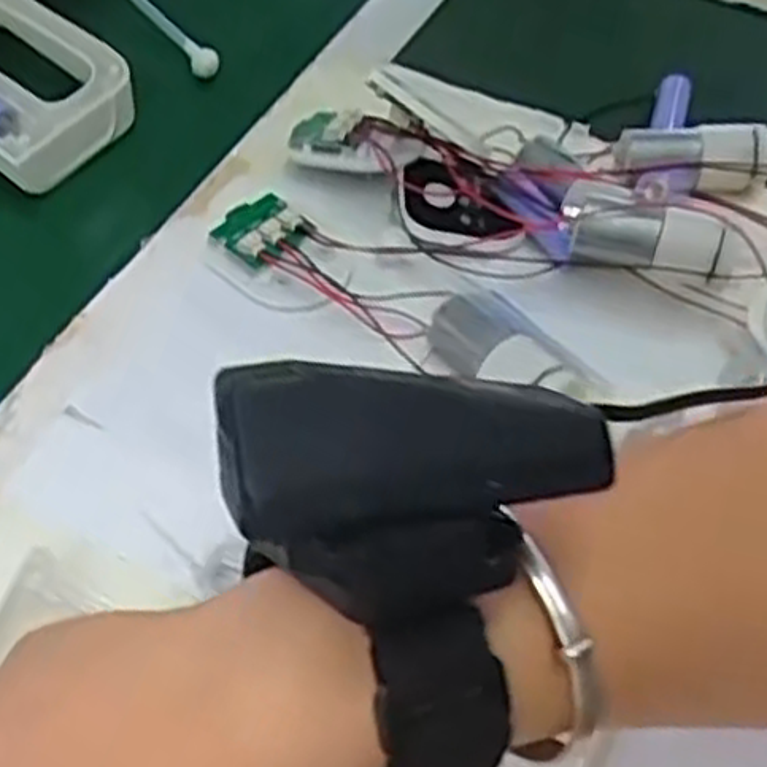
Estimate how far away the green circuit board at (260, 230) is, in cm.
43.8
